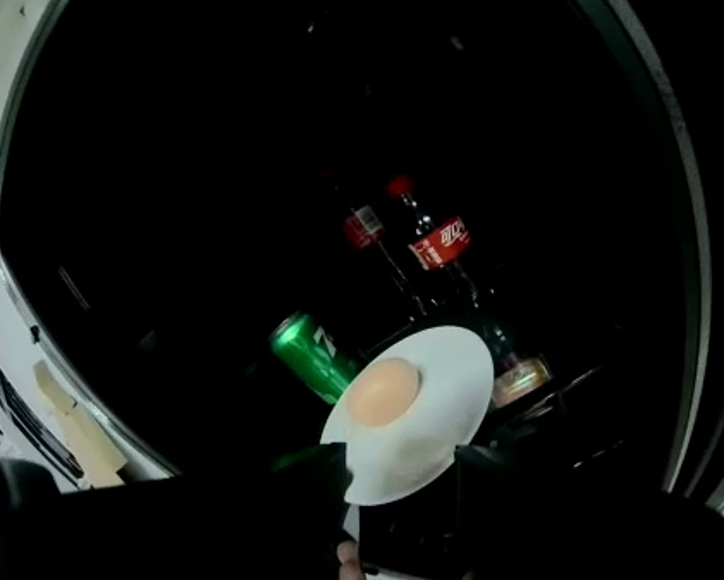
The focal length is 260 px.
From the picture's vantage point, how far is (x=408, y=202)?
0.758ft

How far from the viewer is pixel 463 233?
229 mm

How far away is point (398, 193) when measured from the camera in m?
0.231

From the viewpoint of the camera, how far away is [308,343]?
27.3 cm

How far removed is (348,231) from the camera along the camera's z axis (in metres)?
0.313

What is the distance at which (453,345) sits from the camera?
0.198m
